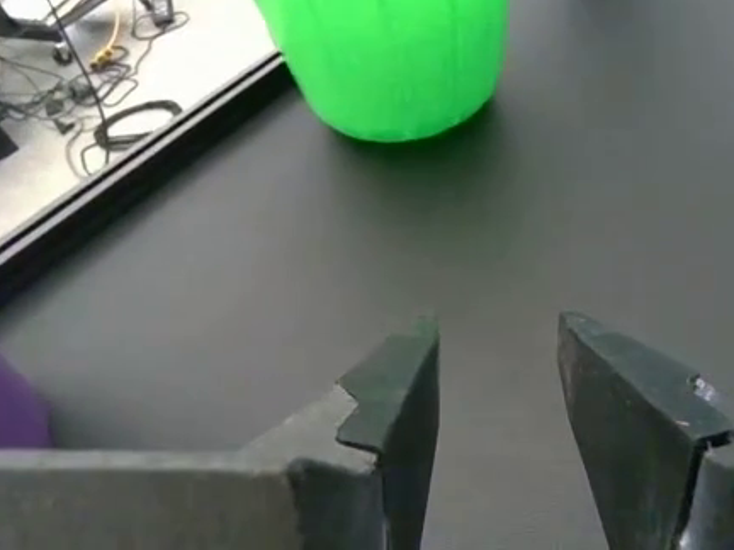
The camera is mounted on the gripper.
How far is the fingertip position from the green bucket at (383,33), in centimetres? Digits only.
18.5
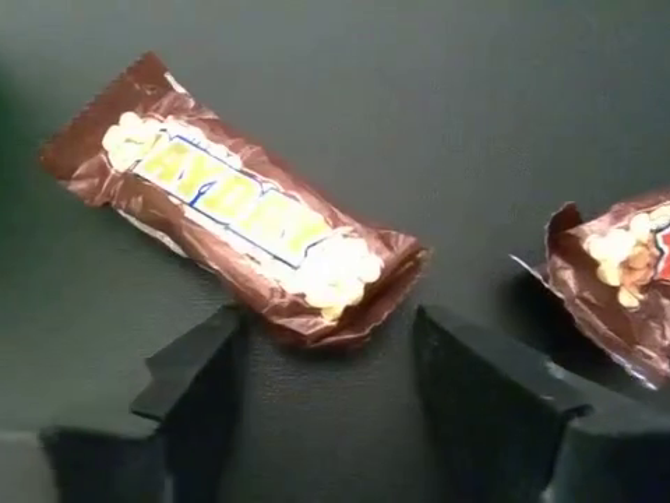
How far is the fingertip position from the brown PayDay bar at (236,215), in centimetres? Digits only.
4.0
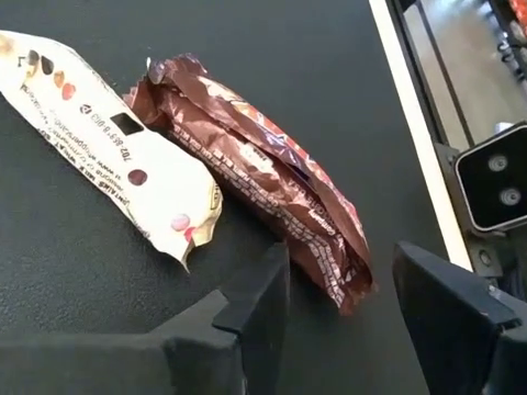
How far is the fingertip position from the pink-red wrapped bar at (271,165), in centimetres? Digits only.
3.6
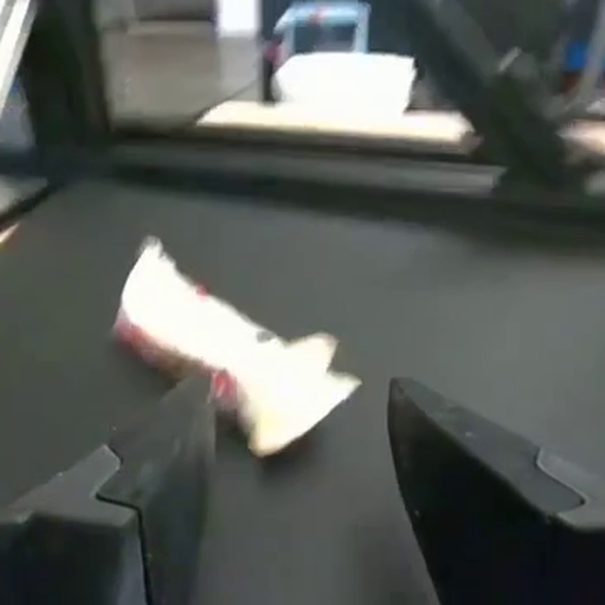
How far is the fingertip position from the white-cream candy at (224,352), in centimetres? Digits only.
3.1
